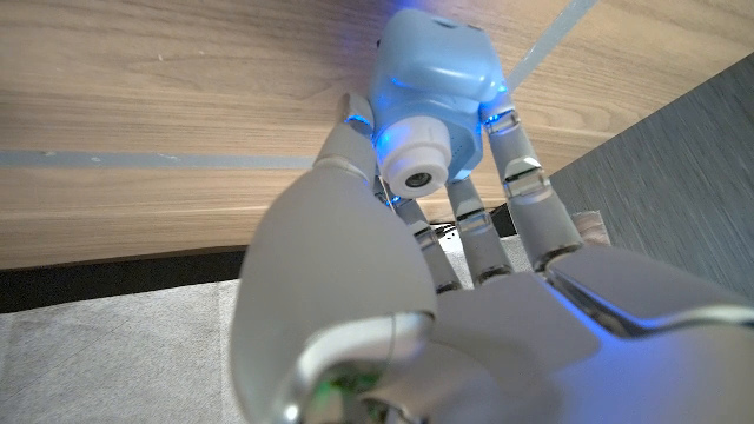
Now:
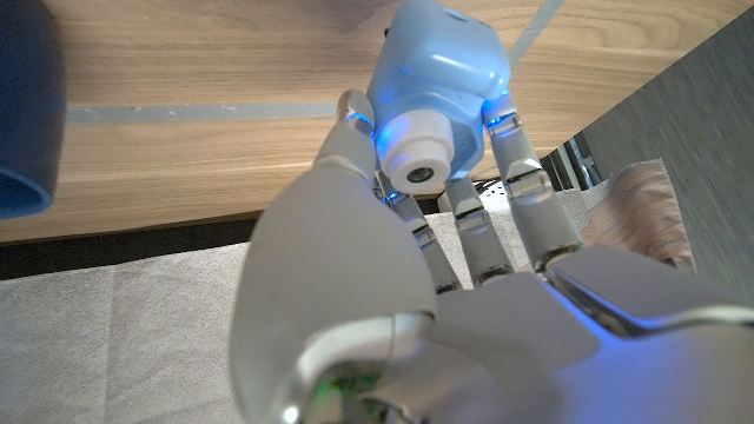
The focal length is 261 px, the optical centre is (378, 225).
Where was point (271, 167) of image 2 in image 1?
[220, 210]
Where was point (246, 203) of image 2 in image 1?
[193, 240]
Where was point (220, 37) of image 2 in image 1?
[156, 93]
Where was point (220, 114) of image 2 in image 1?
[158, 162]
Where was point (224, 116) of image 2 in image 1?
[162, 163]
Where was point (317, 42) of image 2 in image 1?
[270, 106]
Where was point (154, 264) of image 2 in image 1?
[69, 311]
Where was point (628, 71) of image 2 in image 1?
[570, 144]
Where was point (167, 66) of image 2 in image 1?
[88, 116]
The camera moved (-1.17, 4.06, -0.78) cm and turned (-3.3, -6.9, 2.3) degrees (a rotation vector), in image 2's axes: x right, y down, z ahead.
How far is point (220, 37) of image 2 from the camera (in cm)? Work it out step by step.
Match in image 1: (156, 93)
Lens distortion: small, but non-square pixels can throw off triangulation
Depth by eye ≈ 18.2 cm
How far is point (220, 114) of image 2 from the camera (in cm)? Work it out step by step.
Match in image 1: (158, 162)
Lens distortion: small, but non-square pixels can throw off triangulation
Depth by eye ≈ 24.5 cm
